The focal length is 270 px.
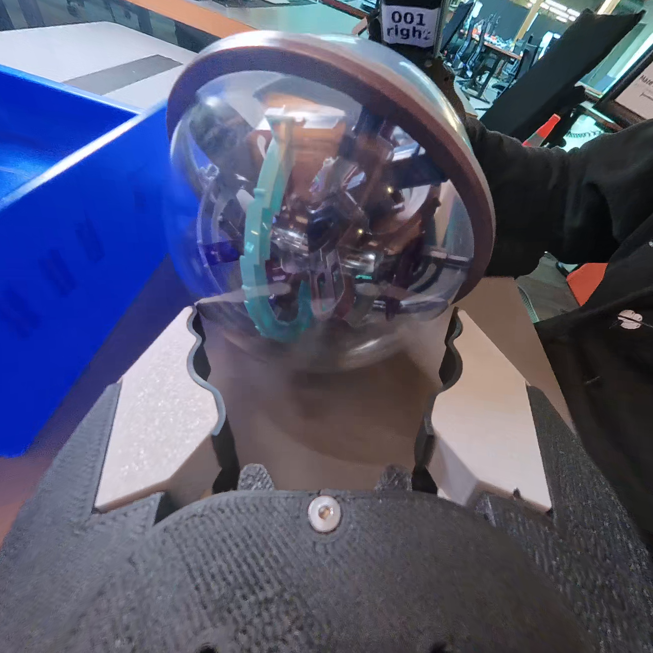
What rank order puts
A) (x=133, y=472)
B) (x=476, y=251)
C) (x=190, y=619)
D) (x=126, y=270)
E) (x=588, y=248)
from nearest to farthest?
(x=190, y=619) < (x=133, y=472) < (x=476, y=251) < (x=126, y=270) < (x=588, y=248)

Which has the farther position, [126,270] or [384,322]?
[126,270]

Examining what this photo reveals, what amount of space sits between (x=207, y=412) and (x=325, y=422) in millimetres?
113

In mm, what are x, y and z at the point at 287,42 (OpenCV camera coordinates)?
(-10, -75, 72)

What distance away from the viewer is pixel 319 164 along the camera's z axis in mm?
89

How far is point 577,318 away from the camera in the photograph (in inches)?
10.89

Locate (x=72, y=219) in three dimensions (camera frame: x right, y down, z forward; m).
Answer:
(-0.107, -0.045, 0.115)

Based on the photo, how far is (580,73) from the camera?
72.1 centimetres

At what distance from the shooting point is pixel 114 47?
459 mm

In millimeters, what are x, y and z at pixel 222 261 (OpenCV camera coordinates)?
(-41, -26, 109)

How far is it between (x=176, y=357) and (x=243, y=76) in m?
0.09

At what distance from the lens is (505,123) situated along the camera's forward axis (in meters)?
0.92

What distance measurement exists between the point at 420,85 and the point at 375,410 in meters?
0.17

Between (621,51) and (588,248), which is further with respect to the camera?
(621,51)

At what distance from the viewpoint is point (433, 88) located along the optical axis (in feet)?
0.30

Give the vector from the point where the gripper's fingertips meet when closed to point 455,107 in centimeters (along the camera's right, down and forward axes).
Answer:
(9.3, -14.4, 4.6)

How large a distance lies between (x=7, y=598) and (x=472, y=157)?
0.463 ft

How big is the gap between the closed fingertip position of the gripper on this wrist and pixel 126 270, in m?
0.13

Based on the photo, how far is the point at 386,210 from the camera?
95 millimetres

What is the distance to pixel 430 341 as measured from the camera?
24.1 cm

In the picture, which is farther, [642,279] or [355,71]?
[642,279]

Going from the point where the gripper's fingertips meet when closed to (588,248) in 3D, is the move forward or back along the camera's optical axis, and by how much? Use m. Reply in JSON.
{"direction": "forward", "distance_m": 0.185}

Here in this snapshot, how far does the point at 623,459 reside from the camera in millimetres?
198

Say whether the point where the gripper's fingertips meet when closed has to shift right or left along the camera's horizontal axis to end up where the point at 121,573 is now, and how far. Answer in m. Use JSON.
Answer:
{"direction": "left", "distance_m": 0.032}

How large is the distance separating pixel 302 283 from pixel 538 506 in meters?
0.09

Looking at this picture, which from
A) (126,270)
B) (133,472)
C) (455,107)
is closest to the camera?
(133,472)
